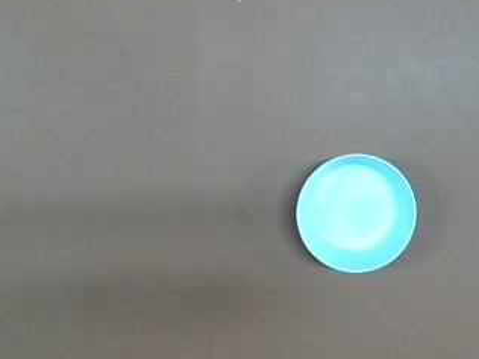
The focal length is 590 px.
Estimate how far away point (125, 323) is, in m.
0.654
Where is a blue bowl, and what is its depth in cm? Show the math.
Pixel: (356, 212)
Edges: (296, 213), (417, 213)
Span in pixels = 417 - 296 = 121 px
True span ≈ 12.4 cm
Depth = focal length * true span / span in pixels = 590 * 12.4 / 121 = 60.5 cm
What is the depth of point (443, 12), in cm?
60.0
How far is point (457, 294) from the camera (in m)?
0.639
